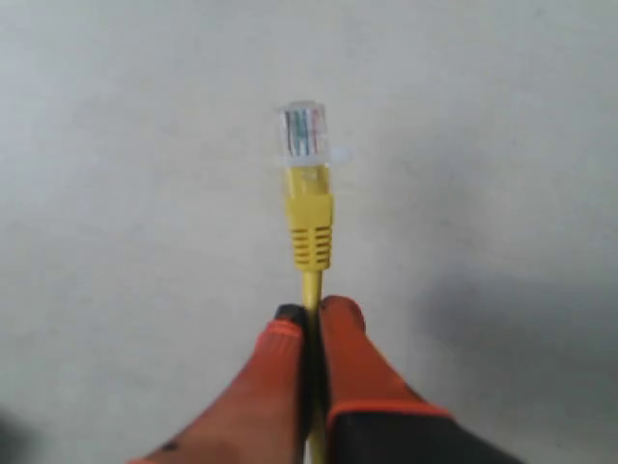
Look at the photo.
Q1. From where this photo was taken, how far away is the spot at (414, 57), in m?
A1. 0.140 meters.

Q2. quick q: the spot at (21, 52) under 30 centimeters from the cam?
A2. Yes.

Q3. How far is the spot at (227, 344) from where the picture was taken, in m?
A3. 0.164 meters.

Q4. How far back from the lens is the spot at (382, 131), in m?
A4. 0.146 meters.

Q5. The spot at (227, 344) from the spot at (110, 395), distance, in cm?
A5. 4.6 centimeters.

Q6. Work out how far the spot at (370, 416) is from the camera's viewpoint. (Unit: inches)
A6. 2.7 inches.

